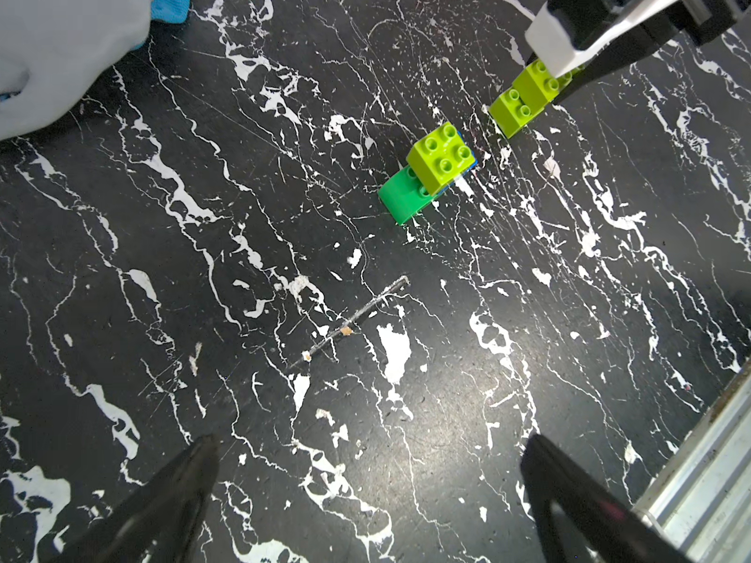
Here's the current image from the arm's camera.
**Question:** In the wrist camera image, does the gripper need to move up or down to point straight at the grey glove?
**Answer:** It has to go up to point at the grey glove.

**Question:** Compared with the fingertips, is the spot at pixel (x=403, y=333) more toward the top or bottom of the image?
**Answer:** The spot at pixel (x=403, y=333) is closer to the top edge than the fingertips.

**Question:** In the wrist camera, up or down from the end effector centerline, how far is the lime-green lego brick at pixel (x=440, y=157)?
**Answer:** 6 cm up in the tool frame.

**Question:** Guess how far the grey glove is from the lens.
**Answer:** Somewhere near 20 cm.

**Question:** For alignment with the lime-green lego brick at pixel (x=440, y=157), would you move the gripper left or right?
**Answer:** The lime-green lego brick at pixel (x=440, y=157)? right.

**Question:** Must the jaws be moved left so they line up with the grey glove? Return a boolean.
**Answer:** True

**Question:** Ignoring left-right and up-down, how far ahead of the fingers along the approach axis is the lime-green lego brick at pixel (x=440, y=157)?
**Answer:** The lime-green lego brick at pixel (x=440, y=157): 15 cm.

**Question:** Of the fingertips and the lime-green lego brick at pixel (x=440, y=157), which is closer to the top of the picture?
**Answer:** The lime-green lego brick at pixel (x=440, y=157) is nearer the top of the picture than the fingertips.

